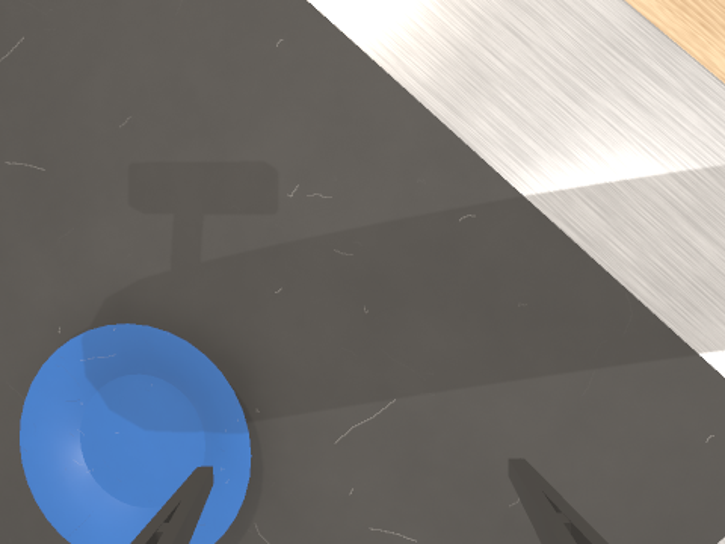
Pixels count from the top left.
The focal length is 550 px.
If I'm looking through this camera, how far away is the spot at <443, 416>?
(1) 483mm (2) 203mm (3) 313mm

3

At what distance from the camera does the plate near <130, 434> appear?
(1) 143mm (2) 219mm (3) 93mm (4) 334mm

4

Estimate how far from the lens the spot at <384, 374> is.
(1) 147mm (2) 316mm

2

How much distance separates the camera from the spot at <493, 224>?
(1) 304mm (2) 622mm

1

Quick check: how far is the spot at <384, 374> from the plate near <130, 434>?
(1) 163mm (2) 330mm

1

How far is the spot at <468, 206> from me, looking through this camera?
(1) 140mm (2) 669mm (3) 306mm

3

